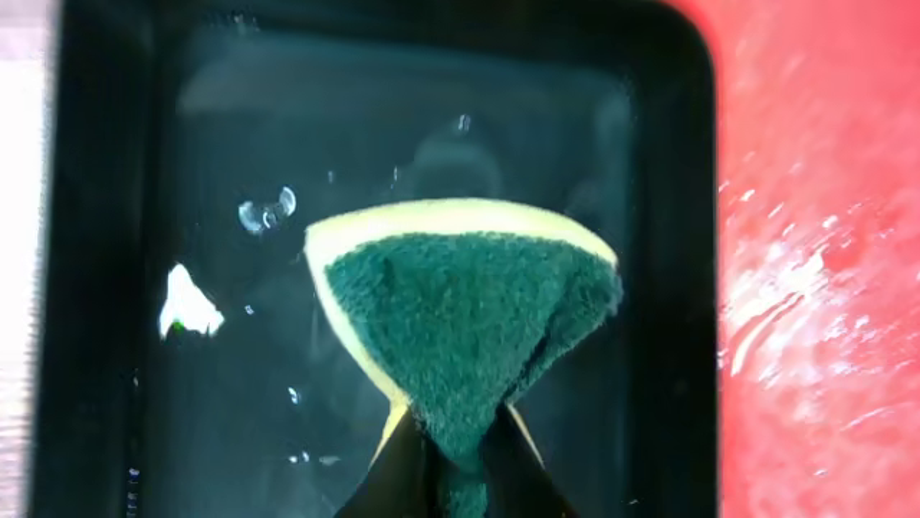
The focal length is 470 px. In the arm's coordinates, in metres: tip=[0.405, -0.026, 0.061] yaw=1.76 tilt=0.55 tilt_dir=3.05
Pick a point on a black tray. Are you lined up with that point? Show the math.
Black tray: pixel (86, 288)
Where the gripper would land: (456, 425)
Offset right in the picture ≈ -0.093 m
Offset up in the picture ≈ 0.027 m
Picture right, in the arm's axes = (cos(yaw), sin(yaw)) = (cos(1.76), sin(1.76)) = (-0.188, 0.982)
Picture up, in the arm's axes = (-sin(yaw), cos(yaw)) = (-0.982, -0.188)
Move = offset right × picture right + offset up × picture up = -0.093 × (-0.188, 0.982) + 0.027 × (-0.982, -0.188) = (-0.009, -0.096) m
Goal = tip + move = (0.405, -0.026) + (-0.009, -0.096) = (0.396, -0.122) m
Distance to move = √((-0.009)² + (-0.096)²) = 0.096 m
Lined up (within 0.02 m)? 0.096 ≥ 0.02, so no
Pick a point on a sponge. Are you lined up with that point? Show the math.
Sponge: pixel (467, 330)
Where the gripper would land: (456, 425)
Offset right in the picture ≈ -0.002 m
Offset up in the picture ≈ 0.021 m
Picture right, in the arm's axes = (cos(yaw), sin(yaw)) = (cos(1.76), sin(1.76)) = (-0.188, 0.982)
Picture up, in the arm's axes = (-sin(yaw), cos(yaw)) = (-0.982, -0.188)
Move = offset right × picture right + offset up × picture up = -0.002 × (-0.188, 0.982) + 0.021 × (-0.982, -0.188) = (-0.020, -0.006) m
Goal = tip + move = (0.405, -0.026) + (-0.020, -0.006) = (0.385, -0.032) m
Distance to move = √((-0.020)² + (-0.006)²) = 0.021 m
Lined up (within 0.02 m)? 0.021 ≥ 0.02, so no
